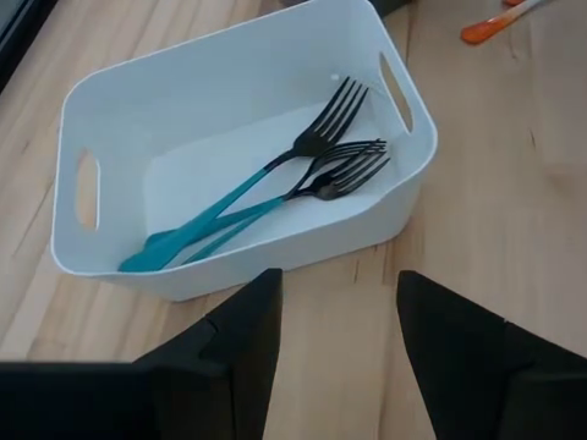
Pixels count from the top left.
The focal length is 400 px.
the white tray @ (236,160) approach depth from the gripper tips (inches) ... 7.6
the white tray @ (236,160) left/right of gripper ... left
